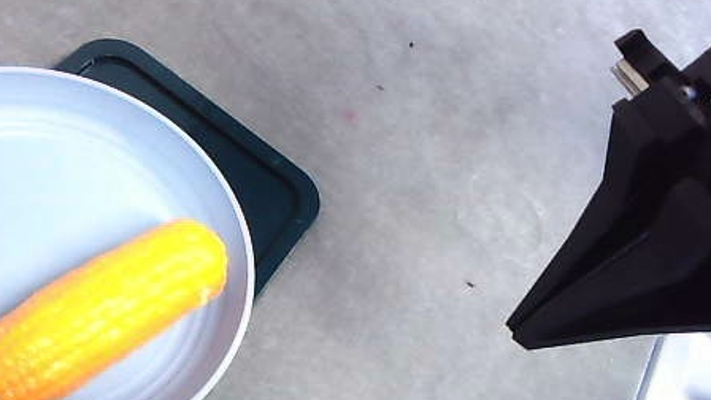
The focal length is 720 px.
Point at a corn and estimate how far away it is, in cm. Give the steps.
Location: (108, 307)
Edges: (54, 282), (108, 365)
Size in the image = sqrt((108 - 54)^2 + (365 - 282)^2) = 99 px
Real size: about 4.5 cm
Depth = focal length * real size / size in the image = 720 * 4.5 / 99 = 32.7 cm
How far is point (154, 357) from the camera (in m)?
0.357
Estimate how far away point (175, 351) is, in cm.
36.1
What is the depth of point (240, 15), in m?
0.475
